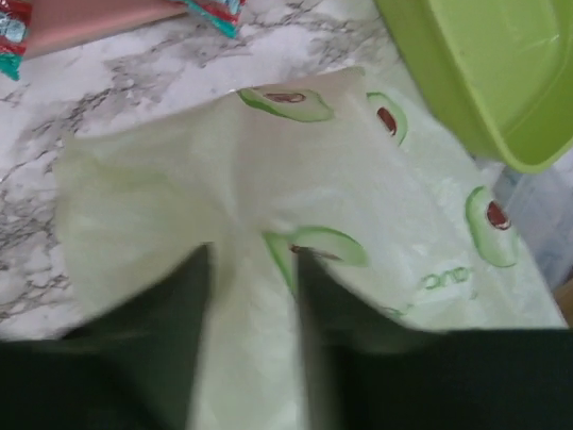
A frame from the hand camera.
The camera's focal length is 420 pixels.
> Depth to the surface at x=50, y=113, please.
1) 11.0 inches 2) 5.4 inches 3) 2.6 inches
1
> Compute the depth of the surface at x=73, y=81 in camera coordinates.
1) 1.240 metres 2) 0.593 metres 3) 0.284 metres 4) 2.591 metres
3
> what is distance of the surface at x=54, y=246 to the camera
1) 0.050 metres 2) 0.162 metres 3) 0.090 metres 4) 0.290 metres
4
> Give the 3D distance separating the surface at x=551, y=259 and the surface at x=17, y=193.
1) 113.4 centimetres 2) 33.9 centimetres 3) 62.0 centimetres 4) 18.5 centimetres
3
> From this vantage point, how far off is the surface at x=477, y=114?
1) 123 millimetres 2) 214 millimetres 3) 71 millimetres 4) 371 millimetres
4
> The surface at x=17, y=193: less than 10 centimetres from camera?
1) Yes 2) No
2
